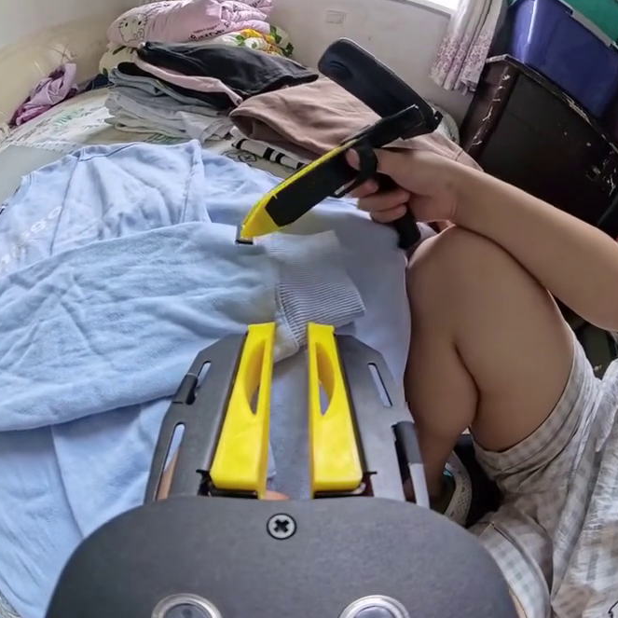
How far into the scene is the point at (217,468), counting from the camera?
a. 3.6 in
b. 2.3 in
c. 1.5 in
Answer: b
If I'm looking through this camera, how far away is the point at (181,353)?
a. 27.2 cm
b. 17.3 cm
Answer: b
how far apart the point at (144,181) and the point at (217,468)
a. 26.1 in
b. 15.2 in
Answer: b
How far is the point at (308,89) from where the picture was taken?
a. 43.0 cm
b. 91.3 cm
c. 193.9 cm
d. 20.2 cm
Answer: a
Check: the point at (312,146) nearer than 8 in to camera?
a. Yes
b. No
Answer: b
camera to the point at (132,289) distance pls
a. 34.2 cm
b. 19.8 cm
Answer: b
